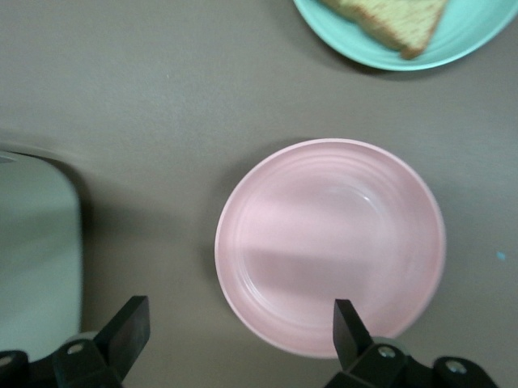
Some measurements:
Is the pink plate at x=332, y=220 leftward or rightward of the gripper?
Right, that's it.

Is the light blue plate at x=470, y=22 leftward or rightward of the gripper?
Right, that's it.

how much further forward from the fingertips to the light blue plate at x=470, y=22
107 millimeters.

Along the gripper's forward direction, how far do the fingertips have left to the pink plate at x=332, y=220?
Looks like 130 millimeters.

